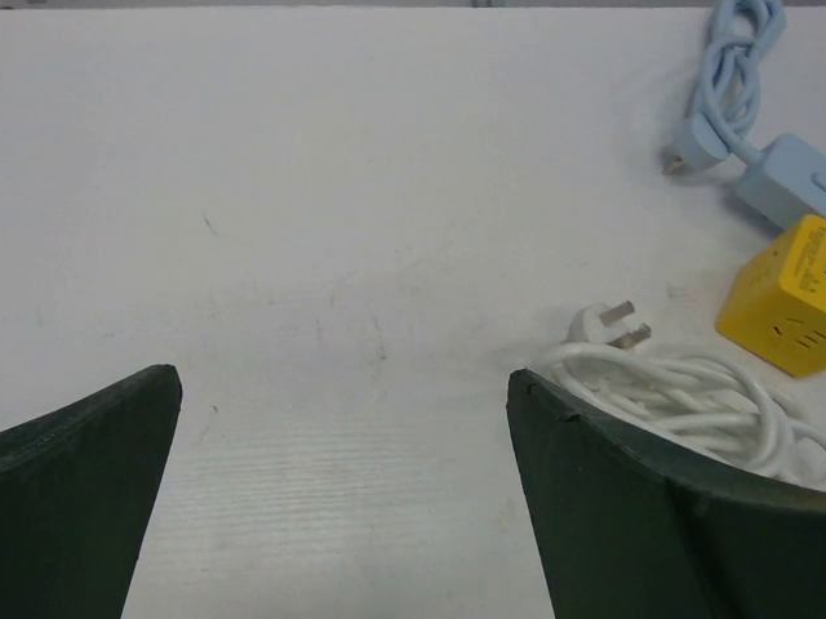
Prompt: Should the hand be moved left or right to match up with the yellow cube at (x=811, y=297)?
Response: right

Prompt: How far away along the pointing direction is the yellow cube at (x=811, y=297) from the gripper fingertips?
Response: 11.2 cm

